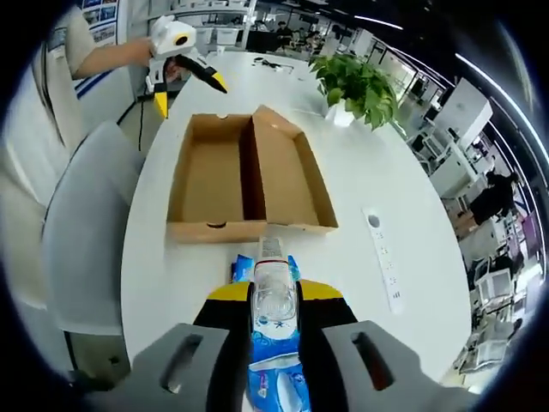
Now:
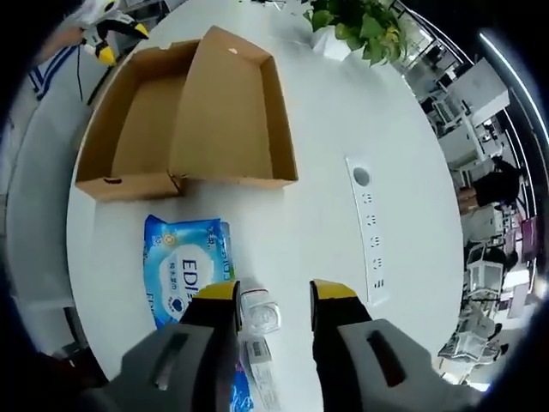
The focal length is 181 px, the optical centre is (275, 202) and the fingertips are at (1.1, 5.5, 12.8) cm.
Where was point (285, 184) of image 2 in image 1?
[330, 230]
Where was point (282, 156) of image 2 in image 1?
[324, 209]
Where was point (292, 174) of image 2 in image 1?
[334, 223]
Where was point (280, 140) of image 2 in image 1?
[320, 197]
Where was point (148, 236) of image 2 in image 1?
[239, 269]
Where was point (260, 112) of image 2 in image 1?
[301, 176]
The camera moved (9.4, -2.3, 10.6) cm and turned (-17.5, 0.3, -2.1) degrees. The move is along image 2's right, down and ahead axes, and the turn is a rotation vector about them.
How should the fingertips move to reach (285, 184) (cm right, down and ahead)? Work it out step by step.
Match in image 1: (330, 230)
Lens distortion: too large to triangulate
Depth by eye ≈ 24.5 cm
Right of the camera = (x − centre x) × depth ÷ focal length = (285 − 275) × 24.5 ÷ 181 = 1.4 cm
Down from the camera = (y − centre y) × depth ÷ focal length = (184 − 202) × 24.5 ÷ 181 = -2.4 cm
Offset = (right, down, depth) − fingertips = (1.4, -2.4, 24.5) − (1.1, 5.5, 12.8) = (0.3, -7.9, 11.7) cm
Between the fingers? no
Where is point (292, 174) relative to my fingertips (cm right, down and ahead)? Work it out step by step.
Match in image 1: (334, 223)
Lens distortion: too large to triangulate
Depth by eye ≈ 24.1 cm
Right of the camera = (x − centre x) × depth ÷ focal length = (292 − 275) × 24.1 ÷ 181 = 2.3 cm
Down from the camera = (y − centre y) × depth ÷ focal length = (174 − 202) × 24.1 ÷ 181 = -3.7 cm
Offset = (right, down, depth) − fingertips = (2.3, -3.7, 24.1) − (1.1, 5.5, 12.8) = (1.2, -9.2, 11.3) cm
Between the fingers? no
